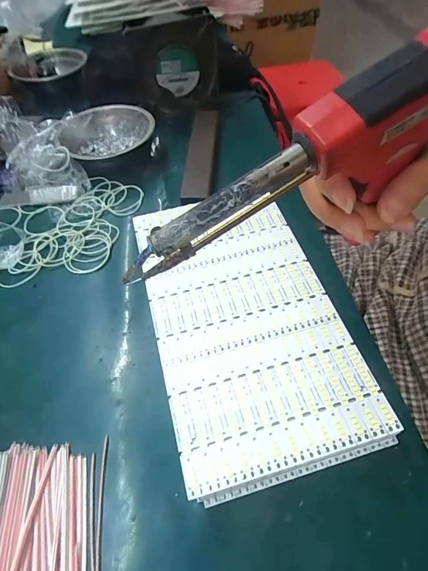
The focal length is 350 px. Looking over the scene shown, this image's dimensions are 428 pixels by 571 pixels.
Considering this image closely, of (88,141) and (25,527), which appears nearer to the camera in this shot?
(25,527)

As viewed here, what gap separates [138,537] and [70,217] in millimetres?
326

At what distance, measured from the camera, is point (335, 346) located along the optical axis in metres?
0.26

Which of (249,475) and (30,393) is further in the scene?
(30,393)

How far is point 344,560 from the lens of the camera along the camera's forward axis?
0.696ft

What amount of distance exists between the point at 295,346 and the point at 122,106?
419 mm

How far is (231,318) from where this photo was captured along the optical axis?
0.914 ft

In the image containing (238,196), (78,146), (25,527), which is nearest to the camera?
(238,196)

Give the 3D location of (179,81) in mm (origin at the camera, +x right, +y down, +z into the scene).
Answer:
(-48, -287, 484)

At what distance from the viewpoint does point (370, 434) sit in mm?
221

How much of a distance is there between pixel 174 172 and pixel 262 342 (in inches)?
10.95

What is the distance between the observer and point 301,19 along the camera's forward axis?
51.32 inches

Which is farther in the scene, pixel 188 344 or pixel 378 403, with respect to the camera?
pixel 188 344

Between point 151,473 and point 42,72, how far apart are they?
2.092ft

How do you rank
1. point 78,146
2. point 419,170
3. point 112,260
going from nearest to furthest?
point 419,170, point 112,260, point 78,146

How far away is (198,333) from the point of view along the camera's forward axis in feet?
0.90

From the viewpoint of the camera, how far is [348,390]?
0.783 ft

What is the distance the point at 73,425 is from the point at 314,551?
187 mm

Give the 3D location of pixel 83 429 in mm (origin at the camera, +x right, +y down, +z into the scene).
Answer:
(-100, 110, 264)

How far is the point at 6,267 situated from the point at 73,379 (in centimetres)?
15.2

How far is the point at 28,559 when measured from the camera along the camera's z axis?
21.1 centimetres

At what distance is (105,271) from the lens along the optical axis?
0.35m

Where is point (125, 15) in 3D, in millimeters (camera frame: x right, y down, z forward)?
(-176, -534, 685)
